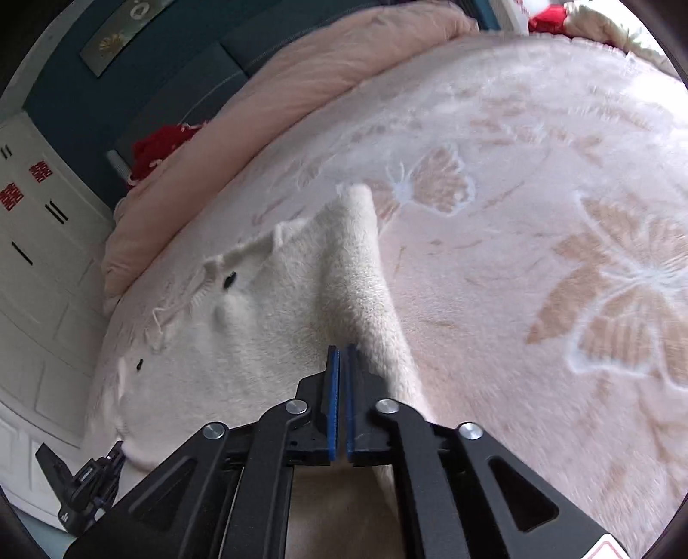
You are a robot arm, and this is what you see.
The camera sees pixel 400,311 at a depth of fourteen centimetres.
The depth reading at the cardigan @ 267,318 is eighteen centimetres.
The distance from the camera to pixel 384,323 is twelve centimetres.
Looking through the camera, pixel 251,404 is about fifteen centimetres away.
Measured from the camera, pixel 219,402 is seventeen centimetres away.
